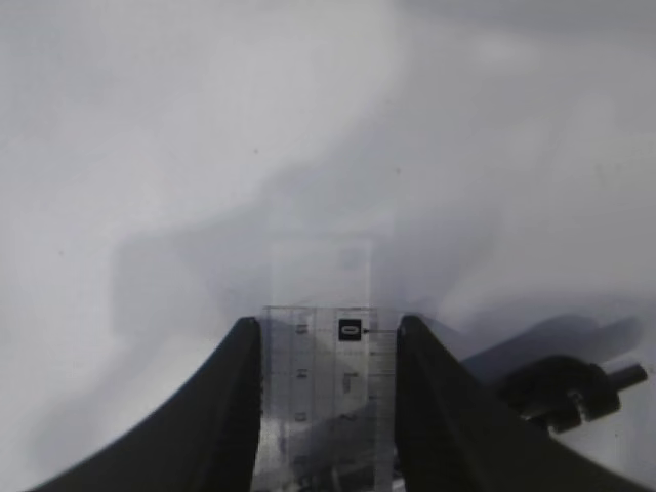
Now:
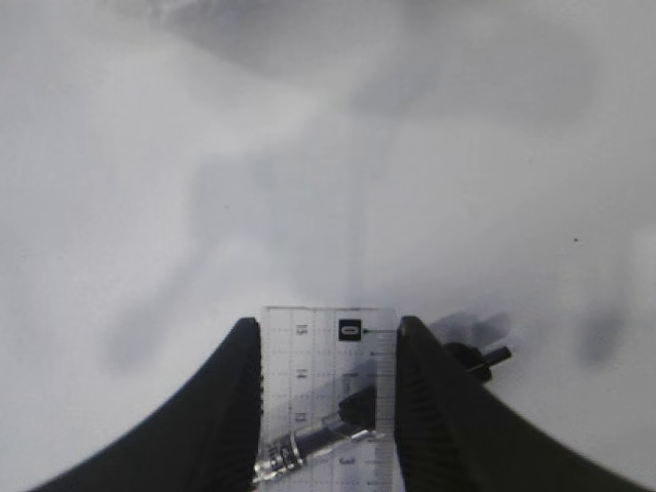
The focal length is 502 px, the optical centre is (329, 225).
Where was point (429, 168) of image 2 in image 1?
[546, 107]
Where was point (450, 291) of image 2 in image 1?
[561, 283]
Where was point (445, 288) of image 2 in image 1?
[554, 279]
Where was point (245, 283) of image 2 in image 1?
[276, 259]
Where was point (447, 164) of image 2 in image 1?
[571, 102]
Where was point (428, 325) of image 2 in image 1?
[527, 329]
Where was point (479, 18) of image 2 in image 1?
out of view
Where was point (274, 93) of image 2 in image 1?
out of view
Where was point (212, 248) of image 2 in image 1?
[232, 209]
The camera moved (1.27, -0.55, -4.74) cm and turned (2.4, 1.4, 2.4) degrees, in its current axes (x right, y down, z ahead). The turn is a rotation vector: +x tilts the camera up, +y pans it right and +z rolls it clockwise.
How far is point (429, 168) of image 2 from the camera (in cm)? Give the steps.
Match in image 1: (546, 107)
Lens distortion: small
Corrected for the turn = (546, 107) rotated by (-2.4, -1.4, -2.4) degrees = (525, 122)
Parallax in x = 525 − 429 = 96 px
Pixels from centre = 525 − 329 = 196 px
Depth = (focal length × move right − pixels from centre × move ahead) / parallax = (502 × 1.27 − 196 × (-4.74)) / 96 = (637.54 − (-929.04)) / 96 = 1566.58 / 96 = 16.3 cm
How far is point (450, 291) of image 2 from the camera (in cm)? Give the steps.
Match in image 1: (561, 283)
Lens distortion: small
Corrected for the turn = (561, 283) rotated by (-2.4, -1.4, -2.4) degrees = (550, 294)
Parallax in x = 550 − 450 = 100 px
Pixels from centre = 550 − 329 = 221 px
Depth = (focal length × move right − pixels from centre × move ahead) / parallax = (502 × 1.27 − 221 × (-4.74)) / 100 = (637.54 − (-1047.54)) / 100 = 1685.08 / 100 = 16.9 cm
